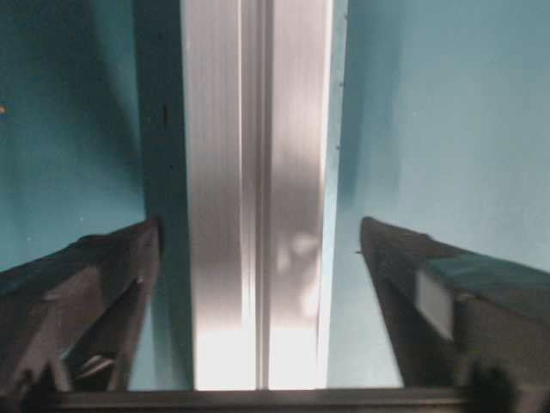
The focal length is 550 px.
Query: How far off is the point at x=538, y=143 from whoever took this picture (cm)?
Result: 17.9 cm.
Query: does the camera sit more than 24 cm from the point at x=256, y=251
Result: No.
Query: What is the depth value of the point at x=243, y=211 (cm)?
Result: 12.8 cm.
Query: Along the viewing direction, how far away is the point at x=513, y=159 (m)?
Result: 0.180 m.
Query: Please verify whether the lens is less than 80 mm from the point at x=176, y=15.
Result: No.
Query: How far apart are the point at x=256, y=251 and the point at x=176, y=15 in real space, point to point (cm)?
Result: 8.3 cm.
